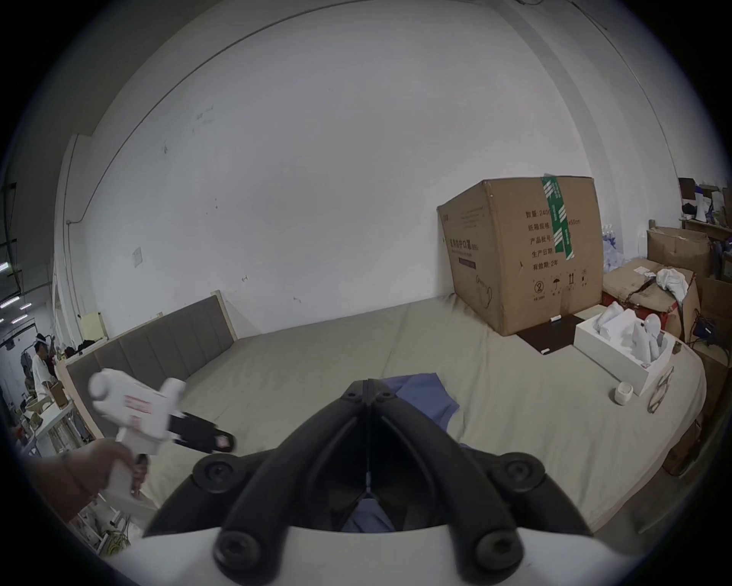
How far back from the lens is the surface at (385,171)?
About 1070 millimetres.
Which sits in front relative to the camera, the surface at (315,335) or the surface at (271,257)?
The surface at (315,335) is the nearer one.
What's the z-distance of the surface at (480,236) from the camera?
648 millimetres.
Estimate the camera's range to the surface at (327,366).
The surface at (327,366) sits about 730 millimetres away.
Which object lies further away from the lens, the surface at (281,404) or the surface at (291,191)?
The surface at (291,191) is further.
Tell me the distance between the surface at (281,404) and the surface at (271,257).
~934 millimetres
